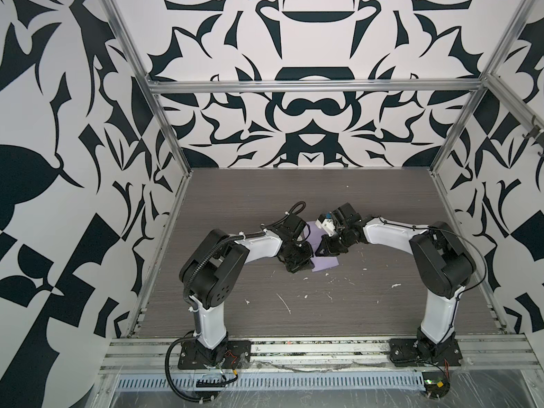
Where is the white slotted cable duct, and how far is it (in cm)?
(141, 381), 71.7 cm
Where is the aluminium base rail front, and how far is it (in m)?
(122, 355), 0.765 m
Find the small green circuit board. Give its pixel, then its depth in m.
(437, 383), 0.717 m
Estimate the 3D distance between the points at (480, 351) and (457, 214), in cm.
55.0
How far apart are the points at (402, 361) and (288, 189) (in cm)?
76.0
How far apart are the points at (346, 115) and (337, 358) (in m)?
0.864
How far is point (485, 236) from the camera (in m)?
0.959
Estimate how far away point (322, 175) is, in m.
1.285
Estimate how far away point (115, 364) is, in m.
0.739
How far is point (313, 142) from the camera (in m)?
1.178
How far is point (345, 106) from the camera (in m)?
1.050
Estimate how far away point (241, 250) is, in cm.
51.3
